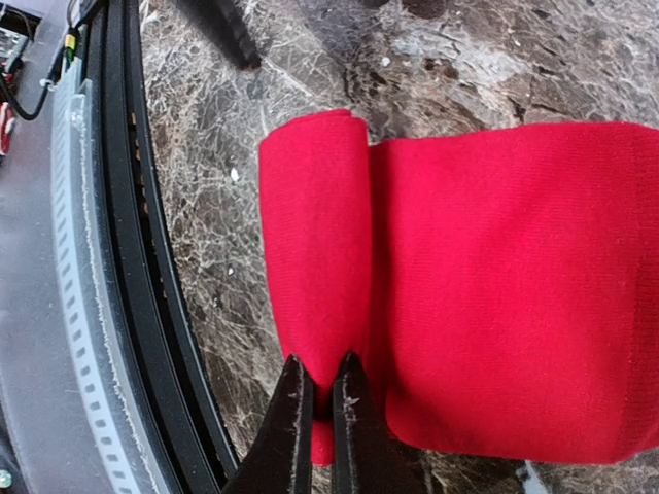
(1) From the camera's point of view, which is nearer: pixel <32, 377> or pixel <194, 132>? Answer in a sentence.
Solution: For pixel <32, 377> versus pixel <194, 132>, closer to the camera is pixel <194, 132>.
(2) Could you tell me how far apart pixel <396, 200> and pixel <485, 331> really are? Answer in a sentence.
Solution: The real-world distance between pixel <396, 200> and pixel <485, 331> is approximately 3.8 cm.
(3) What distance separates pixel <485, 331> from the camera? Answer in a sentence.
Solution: The distance from the camera to pixel <485, 331> comes out to 7.0 cm.
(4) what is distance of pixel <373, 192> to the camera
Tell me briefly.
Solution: Pixel <373, 192> appears at a camera distance of 8.8 cm.
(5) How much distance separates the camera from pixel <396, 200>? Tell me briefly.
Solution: Judging by eye, pixel <396, 200> is 8.4 cm from the camera.
